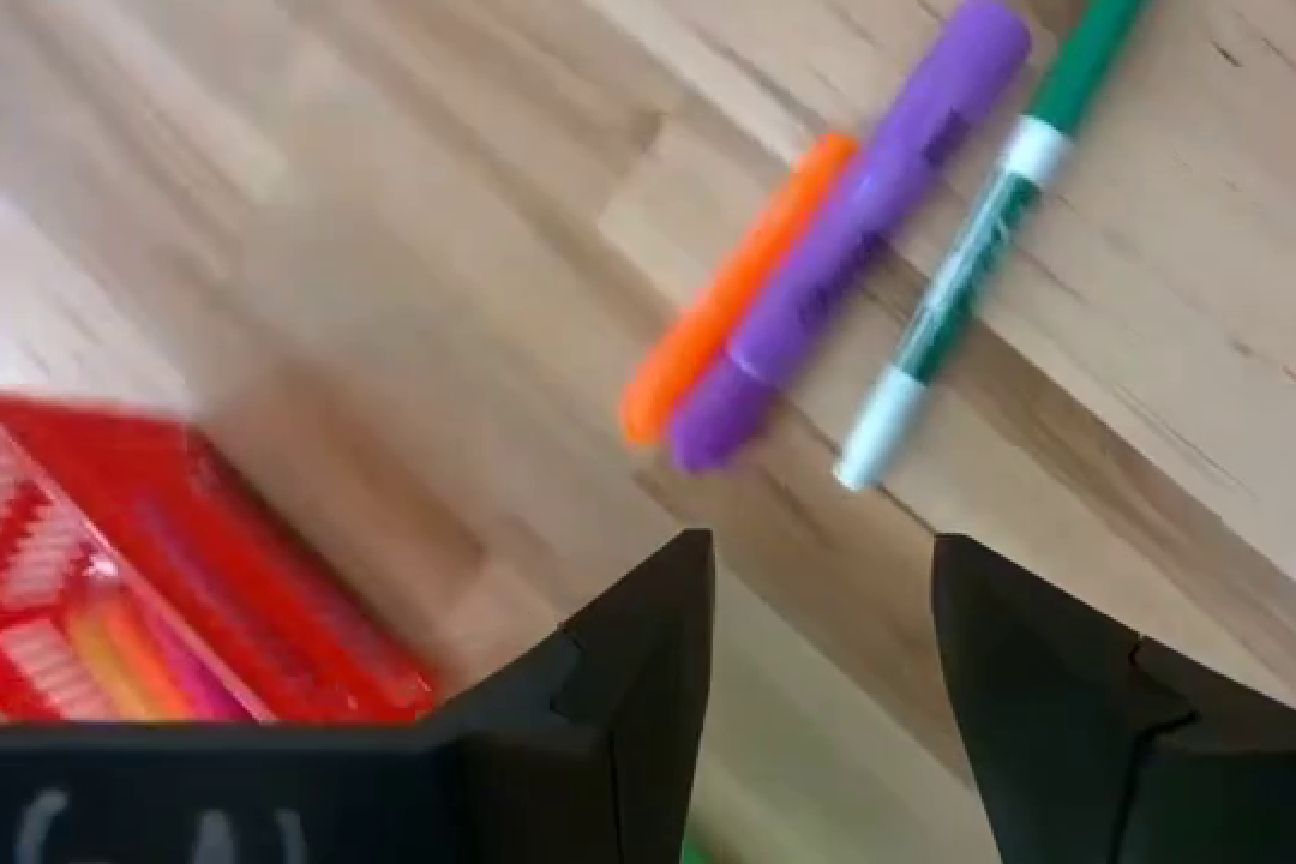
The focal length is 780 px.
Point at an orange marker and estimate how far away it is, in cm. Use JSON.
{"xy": [735, 289], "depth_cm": 19.1}
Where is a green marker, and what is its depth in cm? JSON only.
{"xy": [978, 241], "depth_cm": 17.2}
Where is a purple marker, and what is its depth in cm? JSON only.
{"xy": [853, 231], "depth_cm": 17.3}
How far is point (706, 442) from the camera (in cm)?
18.9
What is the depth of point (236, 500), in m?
0.228
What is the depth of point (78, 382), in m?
0.255
